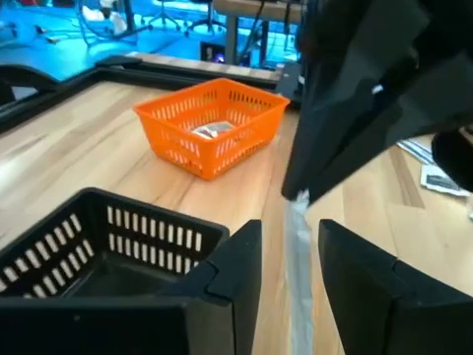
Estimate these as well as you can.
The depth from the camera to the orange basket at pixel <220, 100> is 18 in.
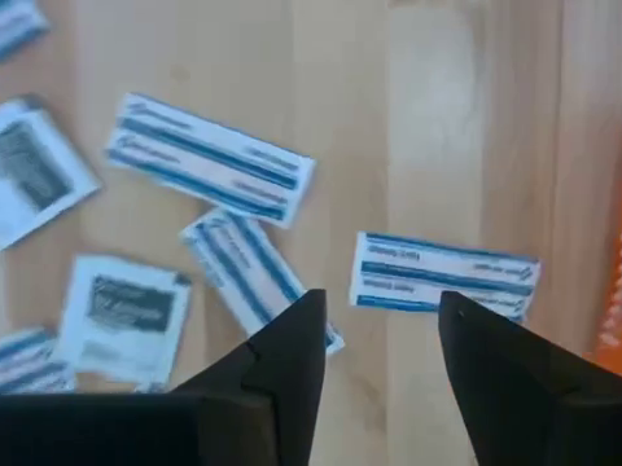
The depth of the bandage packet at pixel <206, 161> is 7 in.
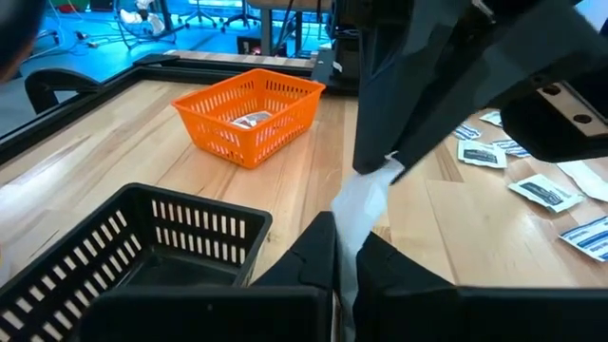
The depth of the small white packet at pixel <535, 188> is 13 in.
